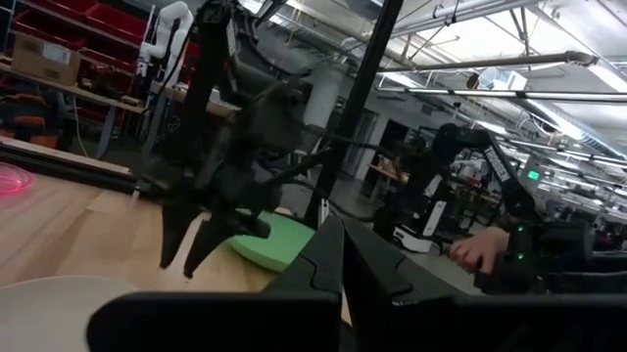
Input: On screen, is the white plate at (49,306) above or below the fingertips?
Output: The white plate at (49,306) appears below the fingertips in the shot.
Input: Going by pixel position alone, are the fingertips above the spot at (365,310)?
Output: Yes.
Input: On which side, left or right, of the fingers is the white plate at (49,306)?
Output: Left for the white plate at (49,306).
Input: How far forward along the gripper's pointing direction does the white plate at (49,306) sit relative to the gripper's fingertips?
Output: About 15.9 centimetres, forward only.
